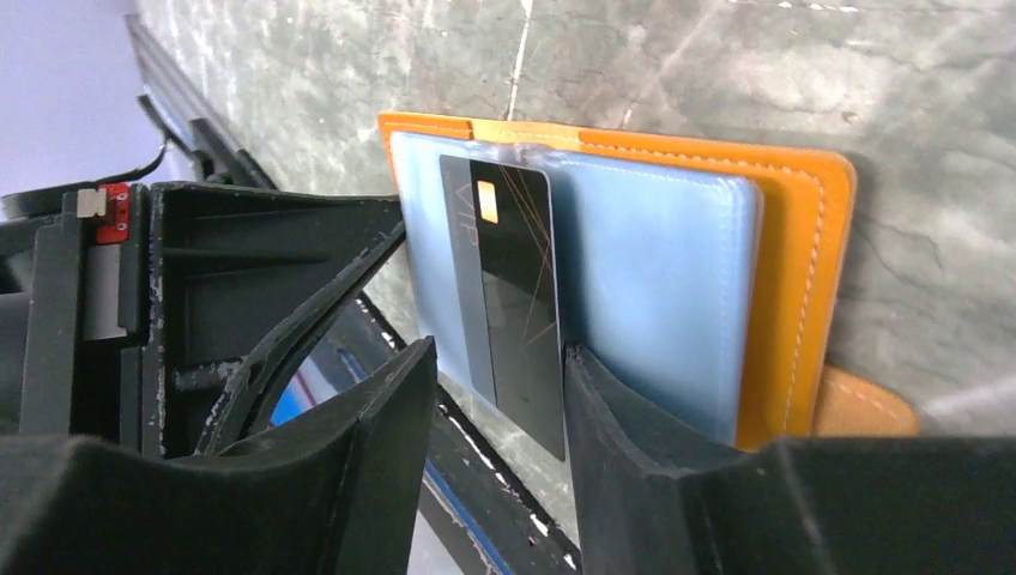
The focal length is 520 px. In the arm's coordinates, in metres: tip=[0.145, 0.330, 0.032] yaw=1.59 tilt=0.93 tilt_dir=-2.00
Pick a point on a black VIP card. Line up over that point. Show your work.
Black VIP card: pixel (502, 236)
Going straight down, the gripper lands at: (519, 339)
Offset right in the picture ≈ -0.006 m
Offset up in the picture ≈ 0.031 m
Picture right, in the arm's axes = (cos(yaw), sin(yaw)) = (cos(1.59), sin(1.59)) = (-0.019, 1.000)
Picture up, in the arm's axes = (-sin(yaw), cos(yaw)) = (-1.000, -0.019)
Move = offset right × picture right + offset up × picture up = -0.006 × (-0.019, 1.000) + 0.031 × (-1.000, -0.019) = (-0.031, -0.007) m
Goal = tip + move = (0.145, 0.330) + (-0.031, -0.007) = (0.114, 0.323) m
Distance to move = √((-0.031)² + (-0.007)²) = 0.032 m
Lined up to begin with (within 0.02 m)? 0.032 ≥ 0.02, so no
